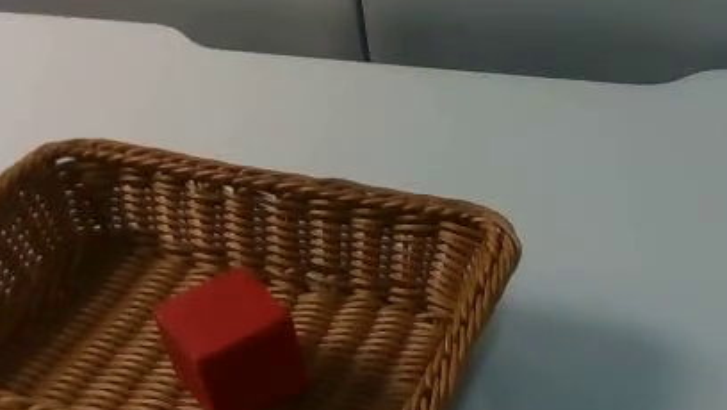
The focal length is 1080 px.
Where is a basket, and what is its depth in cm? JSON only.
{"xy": [54, 268], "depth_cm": 61.8}
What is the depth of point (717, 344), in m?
0.565
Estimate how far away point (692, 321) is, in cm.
57.8
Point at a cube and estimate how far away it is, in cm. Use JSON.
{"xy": [227, 334], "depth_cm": 51.1}
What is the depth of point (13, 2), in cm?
95.7
